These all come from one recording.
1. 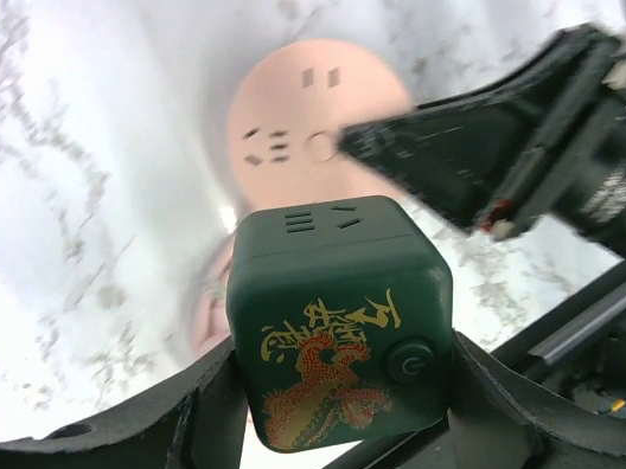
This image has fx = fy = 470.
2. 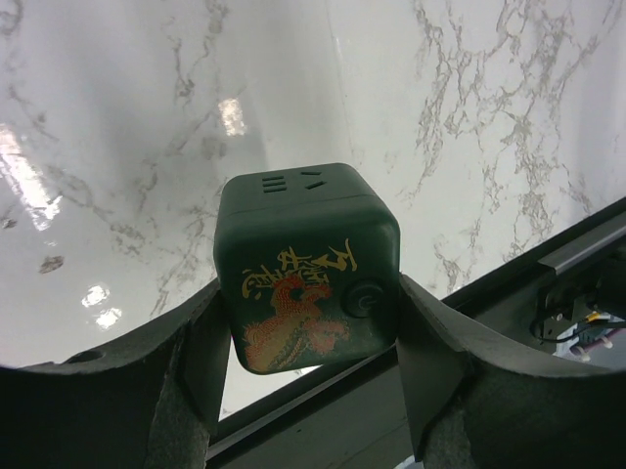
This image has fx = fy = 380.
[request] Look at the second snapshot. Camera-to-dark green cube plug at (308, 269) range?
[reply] About 0.106 m from the camera.
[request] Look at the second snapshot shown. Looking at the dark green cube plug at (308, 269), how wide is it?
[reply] My estimate is 0.051 m.
